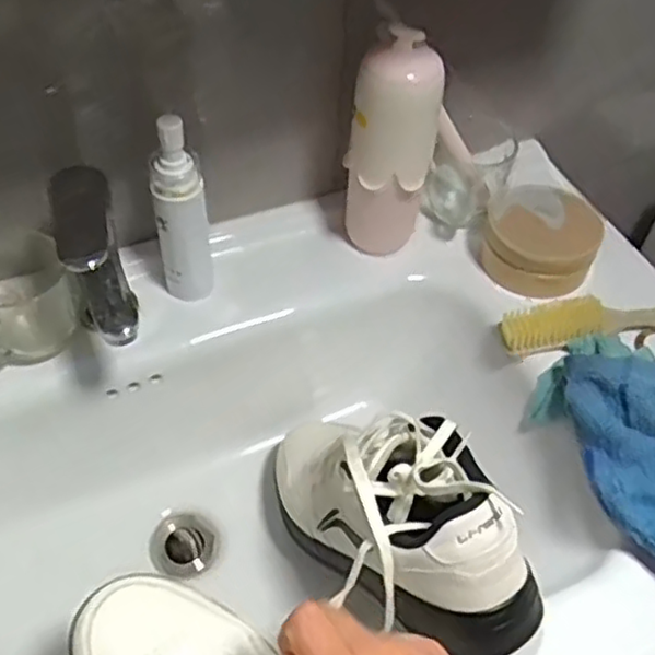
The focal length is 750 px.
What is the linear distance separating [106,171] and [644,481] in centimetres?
52.2

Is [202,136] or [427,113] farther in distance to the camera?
[202,136]

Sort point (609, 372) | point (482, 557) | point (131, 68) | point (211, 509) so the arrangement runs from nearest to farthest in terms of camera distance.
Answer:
point (482, 557) → point (609, 372) → point (211, 509) → point (131, 68)

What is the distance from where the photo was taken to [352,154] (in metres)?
0.661

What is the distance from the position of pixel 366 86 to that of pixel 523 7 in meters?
0.392

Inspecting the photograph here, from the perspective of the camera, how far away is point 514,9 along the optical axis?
910 mm

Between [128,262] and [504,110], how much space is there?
59.0 centimetres

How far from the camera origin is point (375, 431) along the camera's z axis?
56.9 cm

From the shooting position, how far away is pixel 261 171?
0.989 metres

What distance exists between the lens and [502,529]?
1.548ft

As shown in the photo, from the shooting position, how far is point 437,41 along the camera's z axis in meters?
1.061

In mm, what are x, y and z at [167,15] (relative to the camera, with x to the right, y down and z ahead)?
(-197, -384, 932)

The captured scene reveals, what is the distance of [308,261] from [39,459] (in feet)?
1.011

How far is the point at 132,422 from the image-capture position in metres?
0.651

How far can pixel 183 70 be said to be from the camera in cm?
96.8

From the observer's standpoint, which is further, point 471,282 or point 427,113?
point 471,282

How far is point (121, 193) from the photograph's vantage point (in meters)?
0.696

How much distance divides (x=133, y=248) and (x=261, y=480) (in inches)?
9.66

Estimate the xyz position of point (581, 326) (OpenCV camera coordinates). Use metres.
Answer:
(0.222, -0.001, 0.658)

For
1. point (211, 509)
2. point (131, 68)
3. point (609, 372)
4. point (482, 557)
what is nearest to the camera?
point (482, 557)

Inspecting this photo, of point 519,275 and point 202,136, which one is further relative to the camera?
point 202,136

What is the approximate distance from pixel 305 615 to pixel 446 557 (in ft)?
0.481

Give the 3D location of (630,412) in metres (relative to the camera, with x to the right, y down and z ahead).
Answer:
(0.229, 0.064, 0.568)
